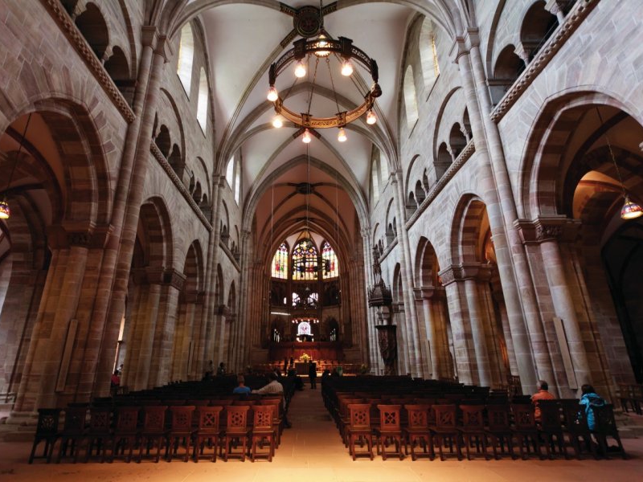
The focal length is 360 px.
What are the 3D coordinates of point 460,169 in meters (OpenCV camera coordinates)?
(4.48, -2.32, 11.90)

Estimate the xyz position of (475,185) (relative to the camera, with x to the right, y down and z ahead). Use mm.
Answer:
(4497, -1642, 10843)

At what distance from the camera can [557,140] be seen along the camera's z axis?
835 centimetres

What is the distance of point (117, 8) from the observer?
29.0 feet

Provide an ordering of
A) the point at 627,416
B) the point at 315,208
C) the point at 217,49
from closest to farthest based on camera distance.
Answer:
the point at 627,416, the point at 217,49, the point at 315,208

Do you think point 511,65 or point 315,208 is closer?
point 511,65

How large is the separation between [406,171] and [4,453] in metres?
17.0

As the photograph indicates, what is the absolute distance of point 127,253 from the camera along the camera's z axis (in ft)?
28.3

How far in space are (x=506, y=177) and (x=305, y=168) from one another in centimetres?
2158

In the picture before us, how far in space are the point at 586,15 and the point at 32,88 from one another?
32.0ft

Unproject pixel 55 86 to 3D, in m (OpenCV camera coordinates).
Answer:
(-4.89, -2.84, 6.42)

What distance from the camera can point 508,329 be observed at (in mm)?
19102

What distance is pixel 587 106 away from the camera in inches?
296

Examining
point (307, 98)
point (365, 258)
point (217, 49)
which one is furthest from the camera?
point (365, 258)

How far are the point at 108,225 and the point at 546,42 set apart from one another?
1030 cm

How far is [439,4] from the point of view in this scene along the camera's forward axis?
38.5ft

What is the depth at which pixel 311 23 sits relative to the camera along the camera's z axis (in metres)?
15.4

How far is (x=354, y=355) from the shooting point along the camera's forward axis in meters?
33.6

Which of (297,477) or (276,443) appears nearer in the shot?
(297,477)

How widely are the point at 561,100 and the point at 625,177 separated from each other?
5222mm

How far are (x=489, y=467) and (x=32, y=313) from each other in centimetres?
1499

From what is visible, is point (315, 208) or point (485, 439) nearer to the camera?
point (485, 439)

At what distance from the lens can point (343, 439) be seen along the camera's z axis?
696 cm
